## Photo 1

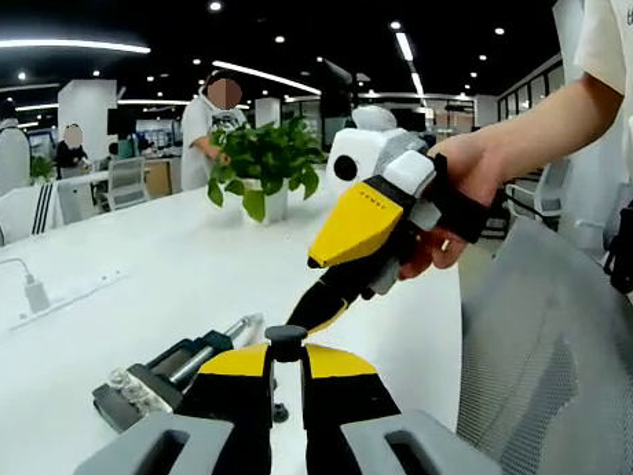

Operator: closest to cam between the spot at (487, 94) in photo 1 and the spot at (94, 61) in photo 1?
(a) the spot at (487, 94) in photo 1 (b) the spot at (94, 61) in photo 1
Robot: (b)
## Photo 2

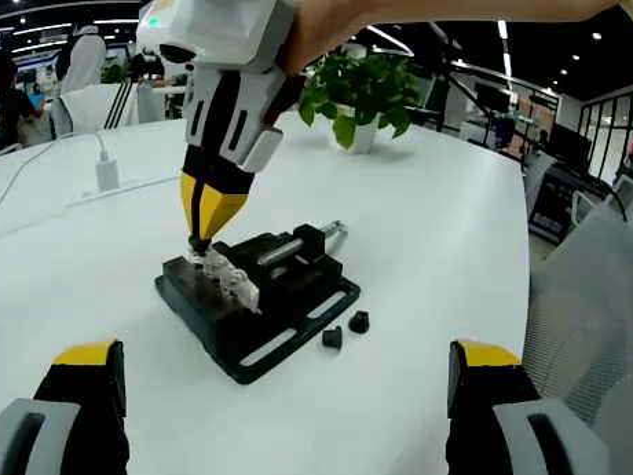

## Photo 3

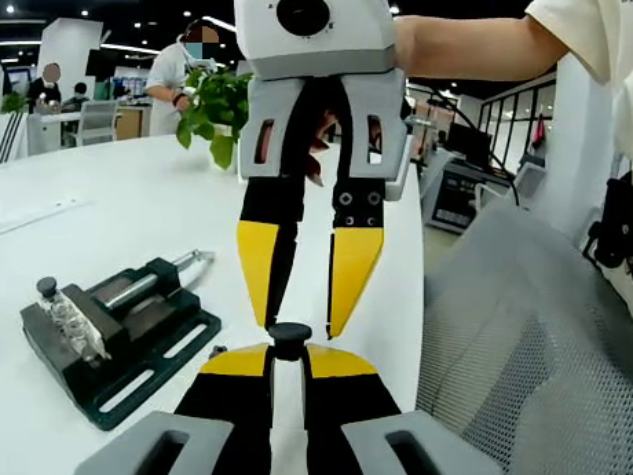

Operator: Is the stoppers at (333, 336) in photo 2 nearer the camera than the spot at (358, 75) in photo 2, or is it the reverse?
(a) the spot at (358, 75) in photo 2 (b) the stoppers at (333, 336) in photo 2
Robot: (b)
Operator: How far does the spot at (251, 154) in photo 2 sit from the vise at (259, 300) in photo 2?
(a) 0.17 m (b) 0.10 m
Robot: (b)
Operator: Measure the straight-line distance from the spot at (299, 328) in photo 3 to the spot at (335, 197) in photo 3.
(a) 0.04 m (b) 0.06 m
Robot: (b)
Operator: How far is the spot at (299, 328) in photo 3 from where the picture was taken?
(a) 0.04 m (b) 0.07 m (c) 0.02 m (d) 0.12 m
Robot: (d)
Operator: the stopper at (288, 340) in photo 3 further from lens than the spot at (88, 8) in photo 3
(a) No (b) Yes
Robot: (a)
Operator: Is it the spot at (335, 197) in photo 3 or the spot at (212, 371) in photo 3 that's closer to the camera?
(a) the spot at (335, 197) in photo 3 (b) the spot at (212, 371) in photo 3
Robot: (b)
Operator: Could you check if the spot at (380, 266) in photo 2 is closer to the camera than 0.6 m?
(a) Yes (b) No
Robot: (a)
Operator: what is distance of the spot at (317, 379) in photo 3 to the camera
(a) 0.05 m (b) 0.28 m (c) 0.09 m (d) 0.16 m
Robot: (c)
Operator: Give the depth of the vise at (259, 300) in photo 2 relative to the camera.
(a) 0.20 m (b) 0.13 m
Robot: (a)
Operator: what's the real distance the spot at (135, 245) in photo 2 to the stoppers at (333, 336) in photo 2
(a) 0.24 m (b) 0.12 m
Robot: (a)
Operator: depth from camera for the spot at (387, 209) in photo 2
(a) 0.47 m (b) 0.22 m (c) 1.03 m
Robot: (a)
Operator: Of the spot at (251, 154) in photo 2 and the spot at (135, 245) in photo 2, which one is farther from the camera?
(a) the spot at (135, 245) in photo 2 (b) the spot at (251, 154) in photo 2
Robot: (a)
